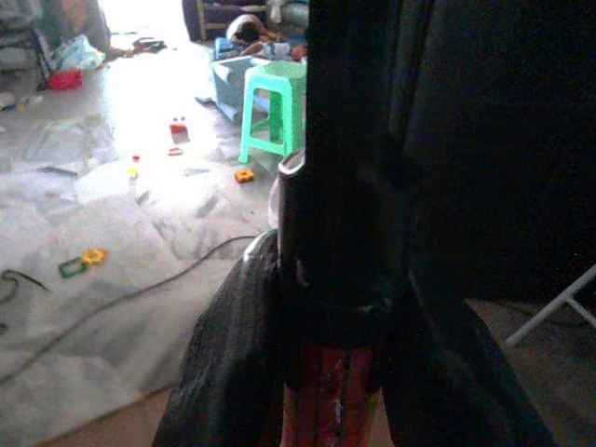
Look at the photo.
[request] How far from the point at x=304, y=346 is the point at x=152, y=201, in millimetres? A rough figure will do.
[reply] approx 1548 mm
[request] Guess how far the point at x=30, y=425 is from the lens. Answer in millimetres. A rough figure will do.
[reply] It's about 834 mm away.
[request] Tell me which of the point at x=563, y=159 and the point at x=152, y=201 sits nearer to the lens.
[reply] Closer: the point at x=563, y=159
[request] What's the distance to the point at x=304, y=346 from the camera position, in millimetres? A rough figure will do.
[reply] Looks like 71 mm.
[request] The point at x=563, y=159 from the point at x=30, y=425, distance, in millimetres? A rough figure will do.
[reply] It comes to 1321 mm.
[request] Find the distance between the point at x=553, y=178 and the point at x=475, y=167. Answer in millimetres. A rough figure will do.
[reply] I get 189 mm.
